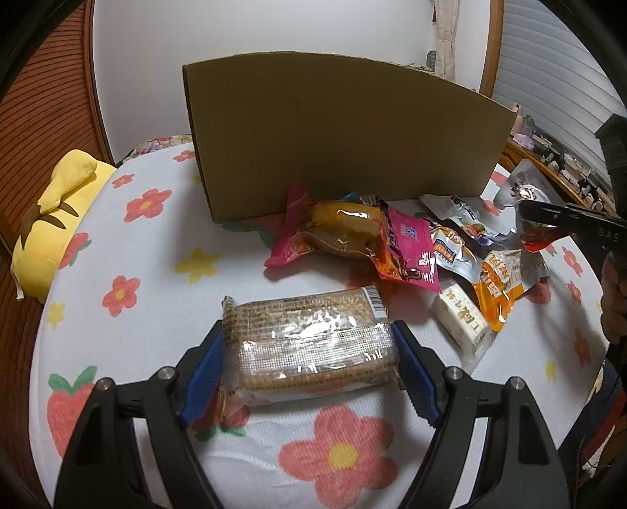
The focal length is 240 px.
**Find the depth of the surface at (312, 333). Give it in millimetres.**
100

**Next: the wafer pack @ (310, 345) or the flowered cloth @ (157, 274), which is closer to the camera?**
wafer pack

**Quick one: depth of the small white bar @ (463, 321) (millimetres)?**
118

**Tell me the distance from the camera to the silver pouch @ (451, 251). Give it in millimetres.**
148

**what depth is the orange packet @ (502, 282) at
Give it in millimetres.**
132

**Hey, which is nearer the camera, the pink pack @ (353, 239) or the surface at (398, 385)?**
surface at (398, 385)

